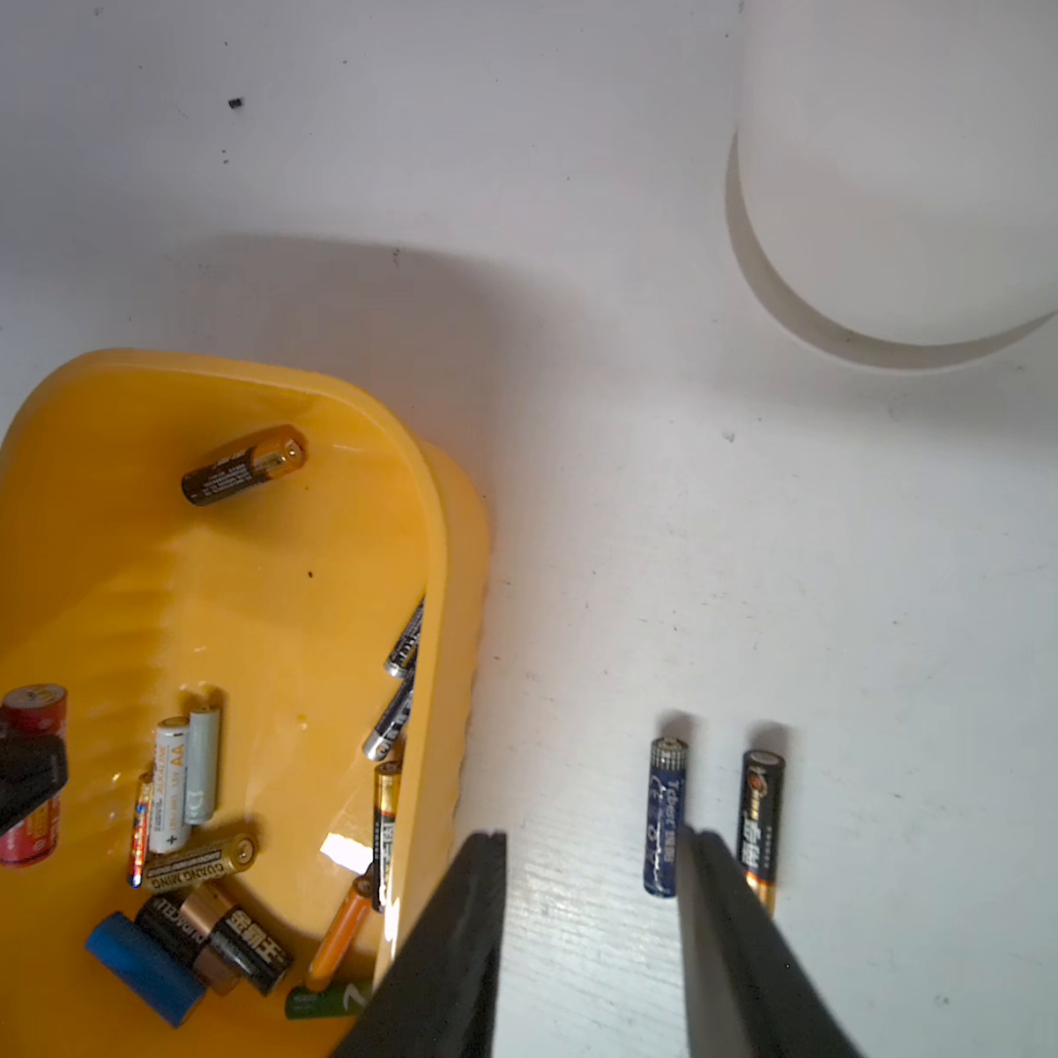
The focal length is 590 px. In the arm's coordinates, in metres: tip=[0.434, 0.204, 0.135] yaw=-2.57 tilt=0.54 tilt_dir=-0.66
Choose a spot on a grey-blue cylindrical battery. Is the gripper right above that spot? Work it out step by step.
Grey-blue cylindrical battery: pixel (668, 755)
Going straight down, the gripper lands at: (651, 689)
Gap right in the picture ≈ 0.006 m
Gap up in the picture ≈ -0.018 m
Picture right, in the arm's axes = (cos(yaw), sin(yaw)) = (cos(-2.57), sin(-2.57)) = (-0.841, -0.541)
Picture up, in the arm's axes = (-sin(yaw), cos(yaw)) = (0.541, -0.841)
Move = gap right × picture right + gap up × picture up = 0.006 × (-0.841, -0.541) + (-0.018) × (0.541, -0.841) = (-0.015, 0.012) m
New position = tip + move = (0.434, 0.204) + (-0.015, 0.012) = (0.419, 0.216) m
Distance to move = √((-0.015)² + 0.012²) = 0.019 m
Lined up (within 0.02 m)? 0.019 < 0.02, so yes
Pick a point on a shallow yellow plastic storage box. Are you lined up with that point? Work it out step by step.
Shallow yellow plastic storage box: pixel (145, 597)
Going straight down, the gripper lands at: (651, 689)
Gap right in the picture ≈ -0.209 m
Gap up in the picture ≈ 0.028 m
Picture right, in the arm's axes = (cos(yaw), sin(yaw)) = (cos(-2.57), sin(-2.57)) = (-0.841, -0.541)
Picture up, in the arm's axes = (-sin(yaw), cos(yaw)) = (0.541, -0.841)
Move = gap right × picture right + gap up × picture up = -0.209 × (-0.841, -0.541) + 0.028 × (0.541, -0.841) = (0.191, 0.090) m
New position = tip + move = (0.434, 0.204) + (0.191, 0.090) = (0.625, 0.294) m
Distance to move = √(0.191² + 0.090²) = 0.211 m
Lined up (within 0.02 m)? 0.211 ≥ 0.02, so no
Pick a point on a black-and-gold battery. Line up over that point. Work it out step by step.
Black-and-gold battery: pixel (763, 765)
Going straight down, the gripper lands at: (651, 689)
Gap right in the picture ≈ 0.037 m
Gap up in the picture ≈ -0.019 m
Picture right, in the arm's axes = (cos(yaw), sin(yaw)) = (cos(-2.57), sin(-2.57)) = (-0.841, -0.541)
Picture up, in the arm's axes = (-sin(yaw), cos(yaw)) = (0.541, -0.841)
Move = gap right × picture right + gap up × picture up = 0.037 × (-0.841, -0.541) + (-0.019) × (0.541, -0.841) = (-0.041, -0.004) m
New position = tip + move = (0.434, 0.204) + (-0.041, -0.004) = (0.393, 0.200) m
Distance to move = √((-0.041)² + (-0.004)²) = 0.041 m
Lined up before moving (within 0.02 m)? 0.041 ≥ 0.02, so no
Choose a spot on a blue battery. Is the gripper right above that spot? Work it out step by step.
Blue battery: pixel (122, 945)
Going straight down, the gripper lands at: (651, 689)
Gap right in the picture ≈ -0.205 m
Gap up in the picture ≈ -0.099 m
Picture right, in the arm's axes = (cos(yaw), sin(yaw)) = (cos(-2.57), sin(-2.57)) = (-0.841, -0.541)
Picture up, in the arm's axes = (-sin(yaw), cos(yaw)) = (0.541, -0.841)
Move = gap right × picture right + gap up × picture up = -0.205 × (-0.841, -0.541) + (-0.099) × (0.541, -0.841) = (0.119, 0.194) m
New position = tip + move = (0.434, 0.204) + (0.119, 0.194) = (0.553, 0.398) m
Distance to move = √(0.119² + 0.194²) = 0.228 m
Lined up (within 0.02 m)? 0.228 ≥ 0.02, so no
